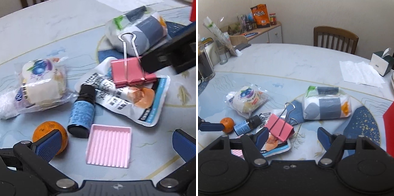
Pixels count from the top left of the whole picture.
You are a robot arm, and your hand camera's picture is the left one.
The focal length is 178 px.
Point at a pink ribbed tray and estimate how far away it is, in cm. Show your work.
Location: (109, 146)
Endpoints: (87, 144), (130, 148)
Size in the image = √((130 − 87)² + (148 − 144)²) = 43 px
Physical size ≈ 4.4 cm
Distance from the camera = focal length × physical size ÷ size in the image = 178 × 4.4 ÷ 43 = 18.2 cm
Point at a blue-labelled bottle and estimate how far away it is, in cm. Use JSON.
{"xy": [82, 113], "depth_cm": 17.7}
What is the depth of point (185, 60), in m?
0.098
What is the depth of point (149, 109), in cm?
19.1
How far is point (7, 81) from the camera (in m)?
0.249
